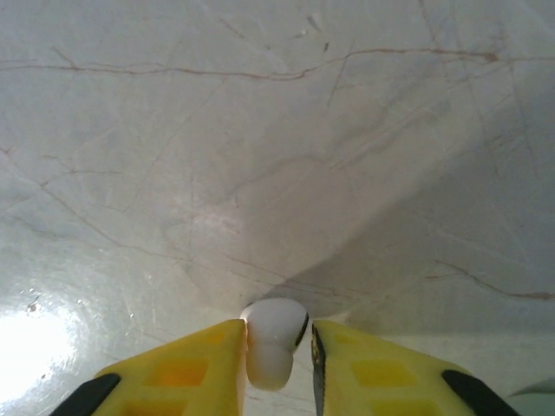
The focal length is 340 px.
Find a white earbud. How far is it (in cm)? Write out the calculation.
Position in the image: (273, 342)
Edge pixels: (272, 298), (283, 386)
Apparent span = sqrt((283 - 272)^2 + (386 - 298)^2) = 89 px
True span ≈ 2.3 cm
Depth = focal length * true span / apparent span = 340 * 2.3 / 89 = 8.8 cm
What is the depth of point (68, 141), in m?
0.096
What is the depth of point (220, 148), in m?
0.085
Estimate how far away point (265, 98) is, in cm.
7.8
